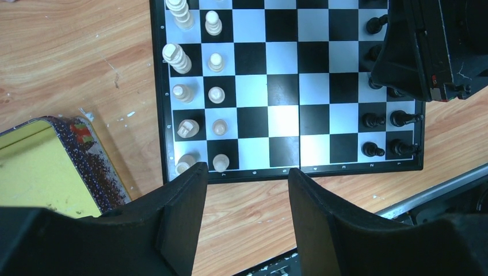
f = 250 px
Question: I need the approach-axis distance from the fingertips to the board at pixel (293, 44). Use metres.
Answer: Looks like 0.152 metres.

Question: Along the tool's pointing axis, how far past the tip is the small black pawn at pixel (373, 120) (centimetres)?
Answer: The small black pawn at pixel (373, 120) is 10.2 centimetres ahead.

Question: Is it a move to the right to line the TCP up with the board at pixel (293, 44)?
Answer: Yes.

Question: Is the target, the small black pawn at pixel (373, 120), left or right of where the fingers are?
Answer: From what I can see, right.

